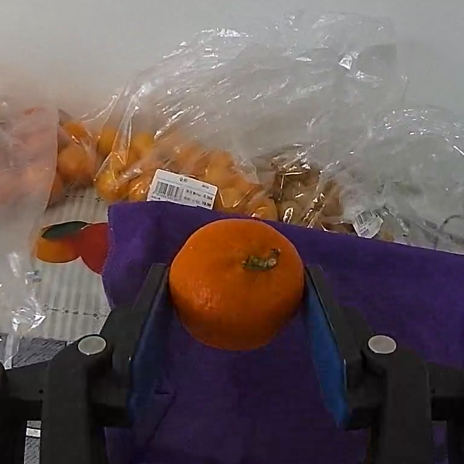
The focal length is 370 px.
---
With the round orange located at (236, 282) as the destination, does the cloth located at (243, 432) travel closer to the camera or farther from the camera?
closer

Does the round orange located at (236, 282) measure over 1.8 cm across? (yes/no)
yes

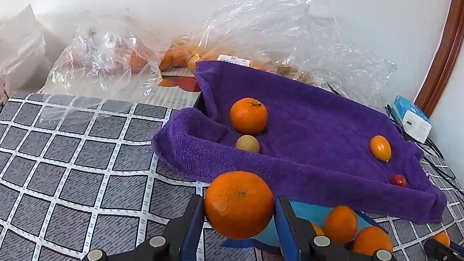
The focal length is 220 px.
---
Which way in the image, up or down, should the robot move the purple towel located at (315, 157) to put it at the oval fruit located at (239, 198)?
down

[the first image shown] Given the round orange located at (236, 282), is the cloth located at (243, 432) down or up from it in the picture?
down

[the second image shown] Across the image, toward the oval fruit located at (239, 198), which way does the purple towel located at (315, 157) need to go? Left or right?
left

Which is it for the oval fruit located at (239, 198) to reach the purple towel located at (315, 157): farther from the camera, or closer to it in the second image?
farther

